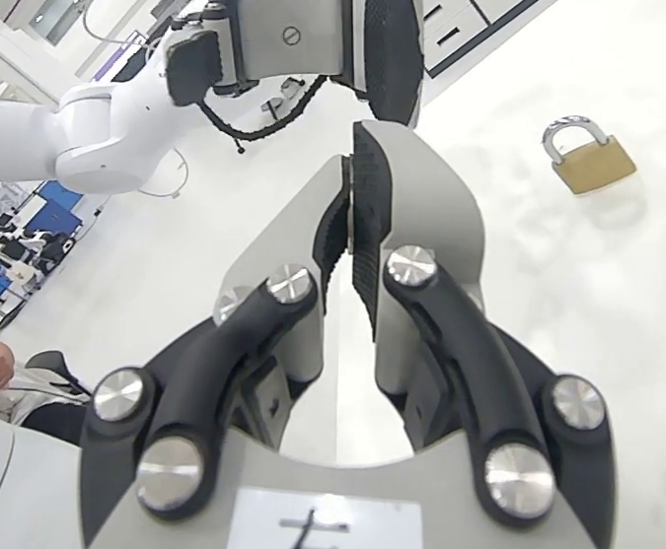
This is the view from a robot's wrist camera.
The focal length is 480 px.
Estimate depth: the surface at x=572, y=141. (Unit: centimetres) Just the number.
35.7
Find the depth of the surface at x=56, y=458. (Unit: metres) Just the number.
0.432
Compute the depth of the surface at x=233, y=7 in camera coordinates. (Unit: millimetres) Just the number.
207
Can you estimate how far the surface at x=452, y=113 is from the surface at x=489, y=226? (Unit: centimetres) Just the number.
19.4
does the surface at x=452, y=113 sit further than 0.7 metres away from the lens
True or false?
false
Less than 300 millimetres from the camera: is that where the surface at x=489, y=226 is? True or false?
false
